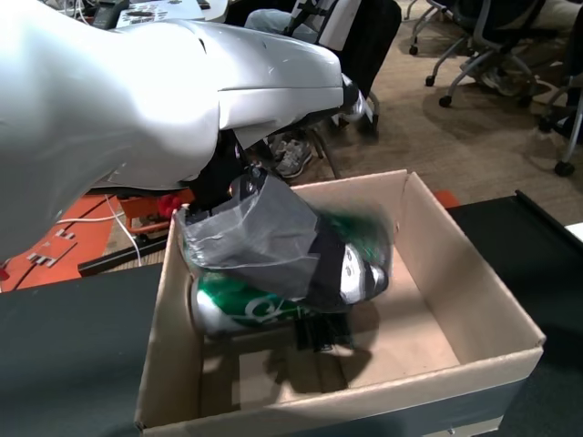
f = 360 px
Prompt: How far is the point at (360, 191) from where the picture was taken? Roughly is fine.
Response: About 0.36 metres.

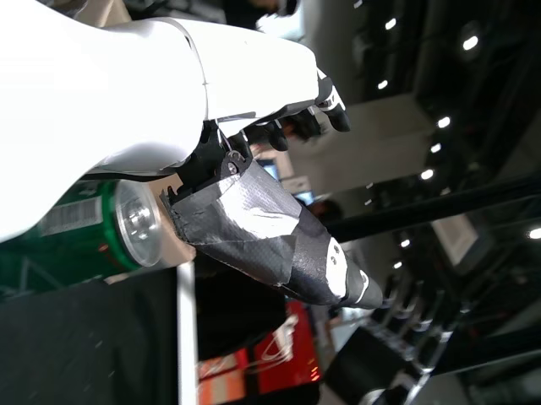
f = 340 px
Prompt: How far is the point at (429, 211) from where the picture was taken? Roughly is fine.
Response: About 0.72 metres.

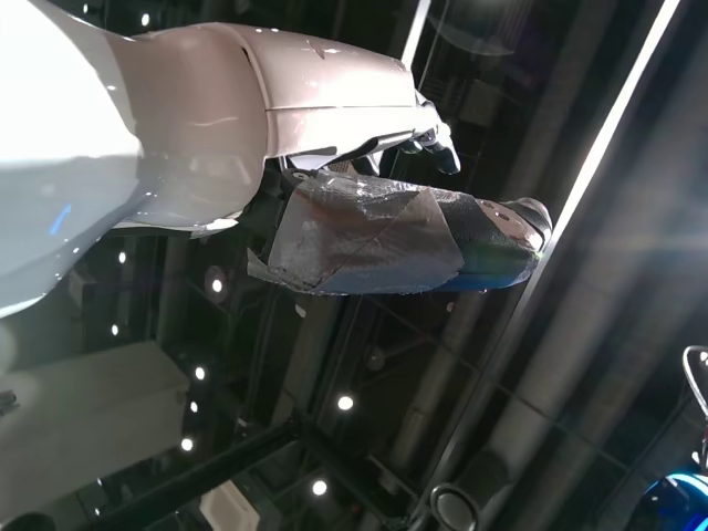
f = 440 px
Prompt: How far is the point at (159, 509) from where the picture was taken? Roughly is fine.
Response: About 0.69 metres.

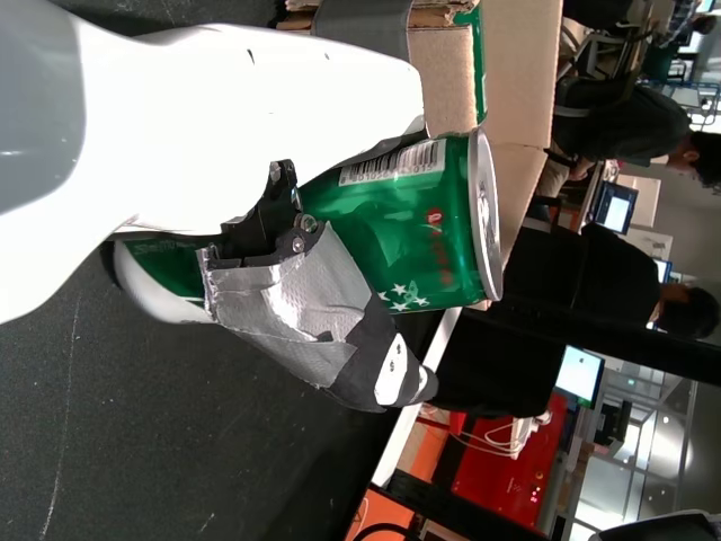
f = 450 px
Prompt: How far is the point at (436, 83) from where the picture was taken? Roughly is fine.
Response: About 0.19 metres.

